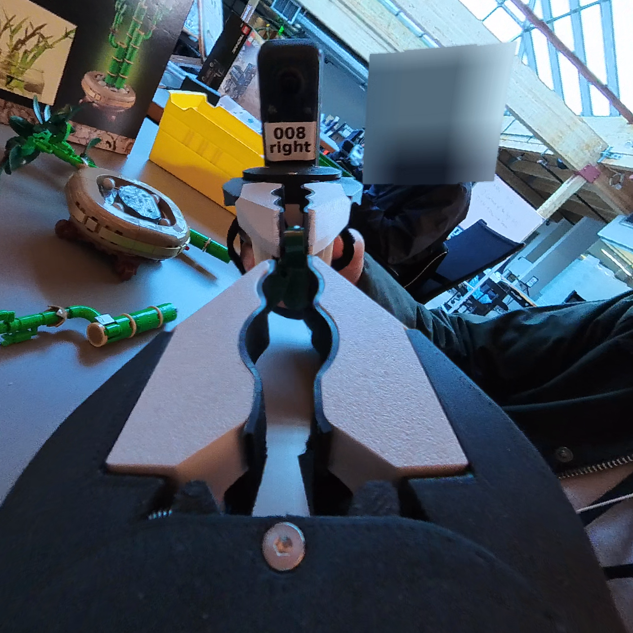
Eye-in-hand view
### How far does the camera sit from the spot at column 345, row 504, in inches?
Approx. 9.9 in

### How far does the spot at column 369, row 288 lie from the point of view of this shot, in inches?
Approx. 14.3 in

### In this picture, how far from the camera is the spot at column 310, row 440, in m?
Approx. 0.296 m

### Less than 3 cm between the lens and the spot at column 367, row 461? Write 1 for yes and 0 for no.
0

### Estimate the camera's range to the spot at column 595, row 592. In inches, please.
Approx. 2.1 in

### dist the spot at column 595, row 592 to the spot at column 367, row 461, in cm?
Approx. 3.4 cm

